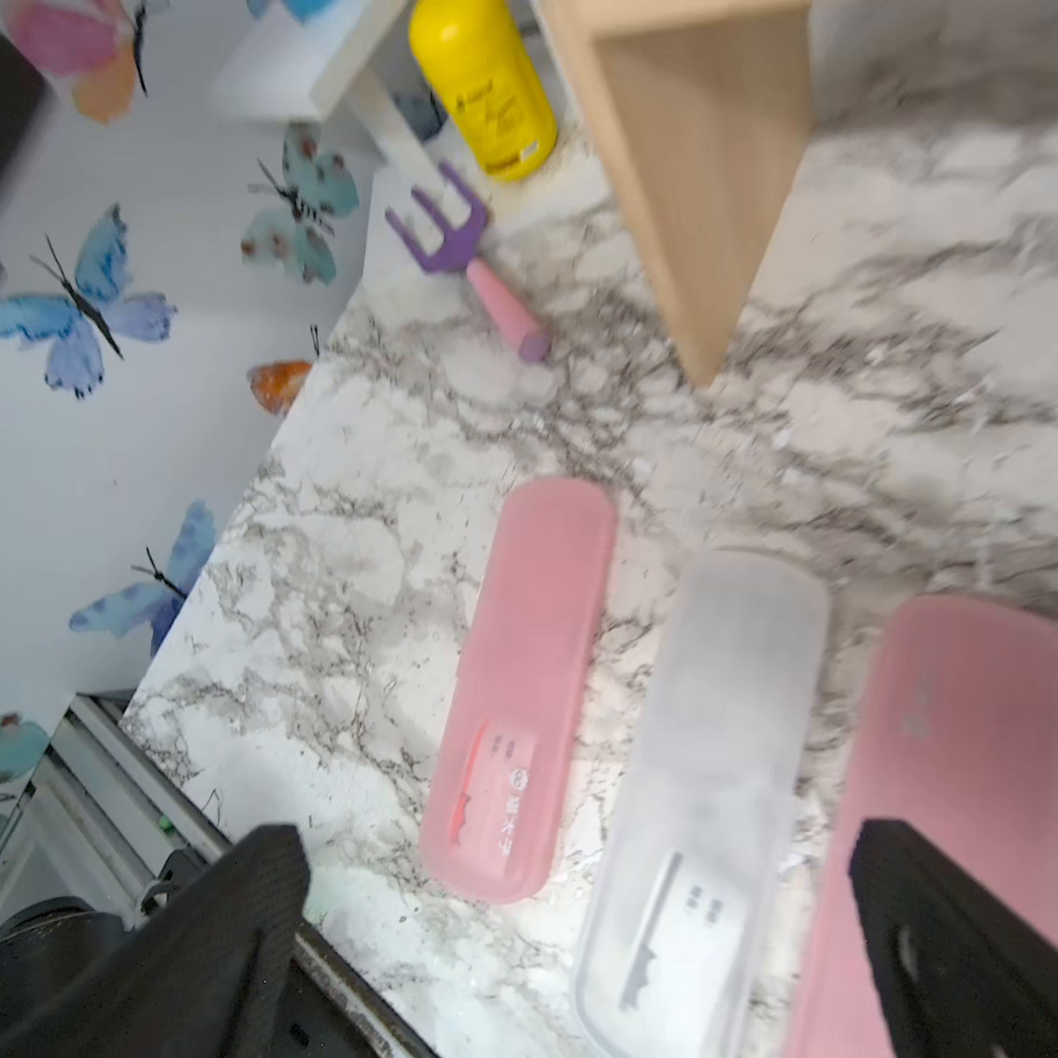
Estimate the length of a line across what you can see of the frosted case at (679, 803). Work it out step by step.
Physical size: about 8.0 cm
Edge pixels: (620, 789), (789, 831)
Size in pixels = sqrt((789 - 620)^2 + (831 - 789)^2) = 174 px
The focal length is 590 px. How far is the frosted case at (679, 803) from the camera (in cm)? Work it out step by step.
Distance from the camera = focal length * physical size / size in pixels = 590 * 8.0 / 174 = 27.1 cm
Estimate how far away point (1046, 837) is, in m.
0.231
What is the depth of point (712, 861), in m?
0.274
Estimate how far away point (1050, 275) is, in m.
0.307
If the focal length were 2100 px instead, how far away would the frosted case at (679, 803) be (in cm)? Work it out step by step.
Distance from the camera = focal length * physical size / size in pixels = 2100 * 8.0 / 174 = 96.6 cm
